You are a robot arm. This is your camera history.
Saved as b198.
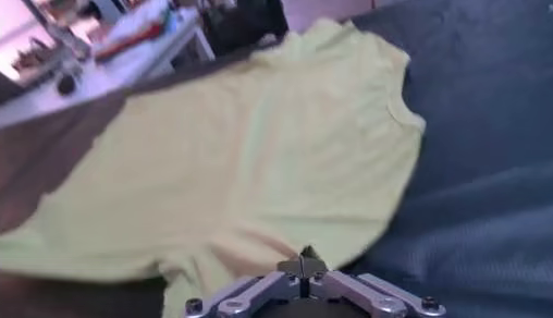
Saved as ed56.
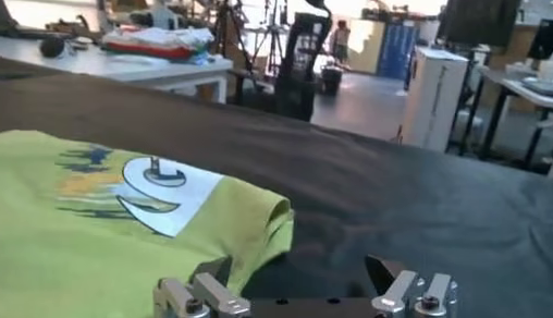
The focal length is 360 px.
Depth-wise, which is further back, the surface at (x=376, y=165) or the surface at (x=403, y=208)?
surface at (x=376, y=165)
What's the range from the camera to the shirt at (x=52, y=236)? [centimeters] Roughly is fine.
21
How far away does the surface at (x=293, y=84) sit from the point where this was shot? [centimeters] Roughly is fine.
196
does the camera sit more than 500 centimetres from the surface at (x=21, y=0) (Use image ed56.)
No.
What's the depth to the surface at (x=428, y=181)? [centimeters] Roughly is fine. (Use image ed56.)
40
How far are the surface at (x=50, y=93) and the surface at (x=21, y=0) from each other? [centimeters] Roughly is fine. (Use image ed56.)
340
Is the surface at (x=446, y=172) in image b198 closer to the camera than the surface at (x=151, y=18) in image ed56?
Yes.
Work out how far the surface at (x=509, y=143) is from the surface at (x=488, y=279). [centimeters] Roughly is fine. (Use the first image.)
17
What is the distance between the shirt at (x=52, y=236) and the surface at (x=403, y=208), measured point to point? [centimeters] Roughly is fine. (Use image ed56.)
28
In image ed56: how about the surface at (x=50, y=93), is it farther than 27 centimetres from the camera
Yes.
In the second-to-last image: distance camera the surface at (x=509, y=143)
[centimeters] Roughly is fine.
37
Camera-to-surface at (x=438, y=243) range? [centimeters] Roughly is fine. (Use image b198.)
30
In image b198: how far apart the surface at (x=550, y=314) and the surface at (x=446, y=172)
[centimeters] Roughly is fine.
17
